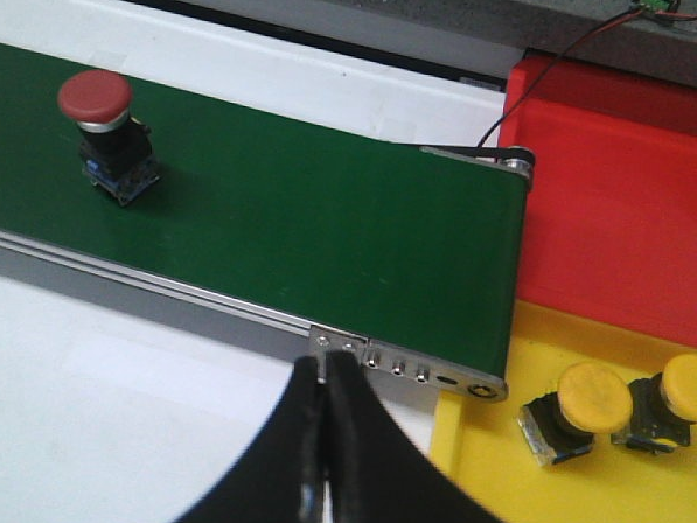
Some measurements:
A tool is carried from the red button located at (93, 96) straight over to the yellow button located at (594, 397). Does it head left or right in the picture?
right
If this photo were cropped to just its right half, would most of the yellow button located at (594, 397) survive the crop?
yes
